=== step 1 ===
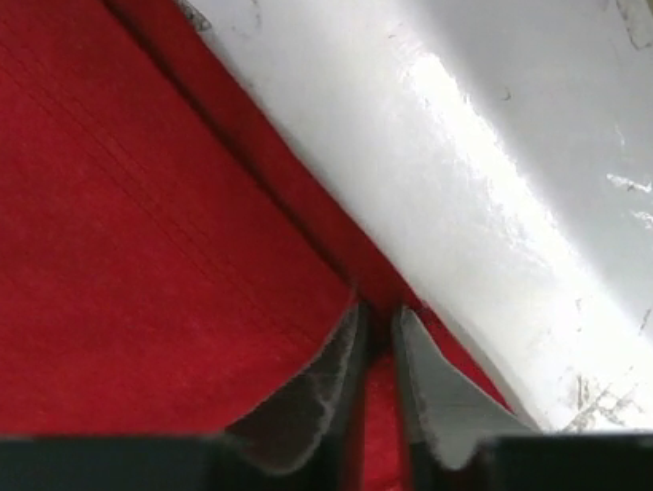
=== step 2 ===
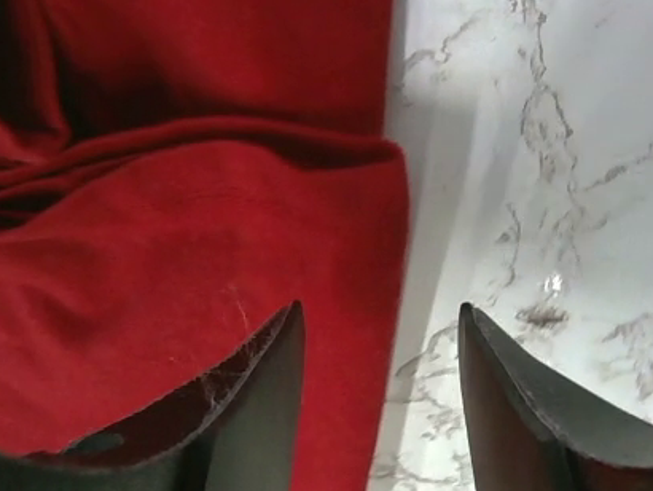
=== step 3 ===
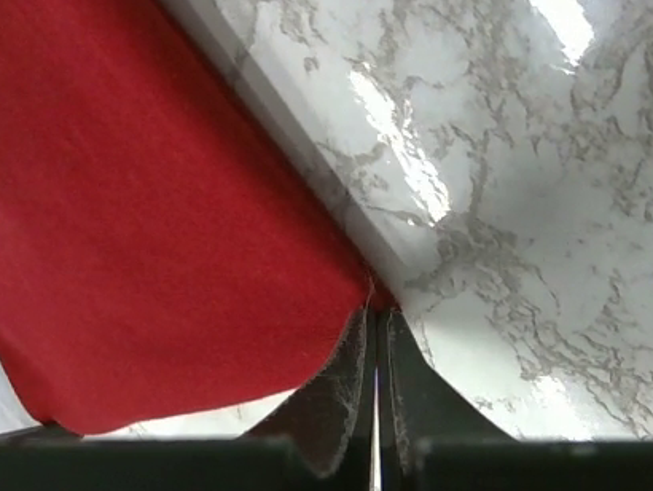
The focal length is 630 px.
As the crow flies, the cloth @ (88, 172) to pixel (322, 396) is 12.1 centimeters.
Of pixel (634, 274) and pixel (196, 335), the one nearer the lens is pixel (634, 274).
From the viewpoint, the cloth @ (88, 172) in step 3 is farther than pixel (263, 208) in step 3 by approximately 3.3 centimeters.
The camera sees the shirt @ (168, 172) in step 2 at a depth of 16.6 centimeters.
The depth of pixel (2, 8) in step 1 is 13.0 centimeters.
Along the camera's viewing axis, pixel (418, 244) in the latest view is 13.9 centimeters out.
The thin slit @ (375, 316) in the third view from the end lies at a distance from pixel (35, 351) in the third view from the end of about 8.1 centimeters.
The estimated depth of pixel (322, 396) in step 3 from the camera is 9.4 centimeters.
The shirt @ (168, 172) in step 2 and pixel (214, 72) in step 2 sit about 3.1 centimeters from each other.
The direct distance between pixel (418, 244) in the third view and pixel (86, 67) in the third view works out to 9.2 centimeters.
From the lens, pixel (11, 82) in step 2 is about 16.2 centimeters away.
